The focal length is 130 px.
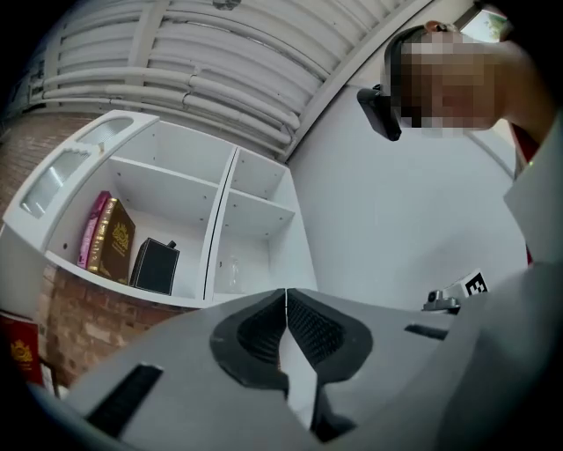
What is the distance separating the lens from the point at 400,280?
40.9 cm

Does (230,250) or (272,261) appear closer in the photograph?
(230,250)

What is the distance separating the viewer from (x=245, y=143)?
116.4cm

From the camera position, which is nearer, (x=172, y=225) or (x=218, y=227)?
(x=218, y=227)

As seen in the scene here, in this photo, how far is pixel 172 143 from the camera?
1.522 ft

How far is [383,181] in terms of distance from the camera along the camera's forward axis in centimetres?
55.5

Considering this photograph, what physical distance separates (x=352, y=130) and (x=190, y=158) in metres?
1.058

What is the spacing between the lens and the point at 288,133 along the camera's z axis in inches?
46.10

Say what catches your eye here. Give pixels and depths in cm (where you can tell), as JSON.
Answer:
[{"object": "black box", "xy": [157, 264]}, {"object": "white shelf", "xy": [258, 202], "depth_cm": 44.6}, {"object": "clear glass cup", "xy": [234, 271]}]

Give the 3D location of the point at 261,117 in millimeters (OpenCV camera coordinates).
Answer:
(-216, -1121, 1160)

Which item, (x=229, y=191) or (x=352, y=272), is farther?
(x=352, y=272)

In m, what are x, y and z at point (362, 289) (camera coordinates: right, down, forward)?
(0.380, 0.306, 0.536)

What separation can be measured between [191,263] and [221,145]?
0.530 m

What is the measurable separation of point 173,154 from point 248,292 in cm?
74.0

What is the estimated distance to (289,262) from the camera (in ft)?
1.586

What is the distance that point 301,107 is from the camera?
46.90 inches

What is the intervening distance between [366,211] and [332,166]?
17.85 inches

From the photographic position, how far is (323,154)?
1.012 metres
